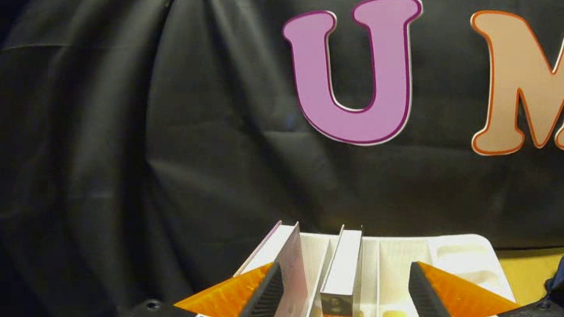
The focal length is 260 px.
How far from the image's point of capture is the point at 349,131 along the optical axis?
48.0 centimetres

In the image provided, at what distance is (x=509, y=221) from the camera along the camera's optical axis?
36.1 cm

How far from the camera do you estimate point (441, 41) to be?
33.2 centimetres

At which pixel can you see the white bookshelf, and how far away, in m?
(397, 259), 0.353 m

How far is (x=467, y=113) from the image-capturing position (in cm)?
34.7

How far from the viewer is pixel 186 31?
54.4cm

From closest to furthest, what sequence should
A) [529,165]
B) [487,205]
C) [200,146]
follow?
[529,165], [487,205], [200,146]

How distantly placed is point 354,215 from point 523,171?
1.324 feet

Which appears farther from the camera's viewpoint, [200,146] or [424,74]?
[200,146]

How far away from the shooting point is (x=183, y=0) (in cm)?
52.6

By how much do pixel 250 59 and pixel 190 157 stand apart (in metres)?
0.305

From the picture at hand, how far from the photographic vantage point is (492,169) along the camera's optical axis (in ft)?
1.157

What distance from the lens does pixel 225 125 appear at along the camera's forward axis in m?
0.624

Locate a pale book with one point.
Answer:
(288, 290)

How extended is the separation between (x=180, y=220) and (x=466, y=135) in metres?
0.707

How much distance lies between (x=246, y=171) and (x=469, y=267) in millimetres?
552

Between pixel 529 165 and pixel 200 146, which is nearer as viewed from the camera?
pixel 529 165

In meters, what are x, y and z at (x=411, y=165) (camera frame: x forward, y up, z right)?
(0.440, -0.018, 0.248)

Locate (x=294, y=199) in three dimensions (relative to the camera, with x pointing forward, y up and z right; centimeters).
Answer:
(65.7, -12.3, 3.1)

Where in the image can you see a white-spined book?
[343,306]
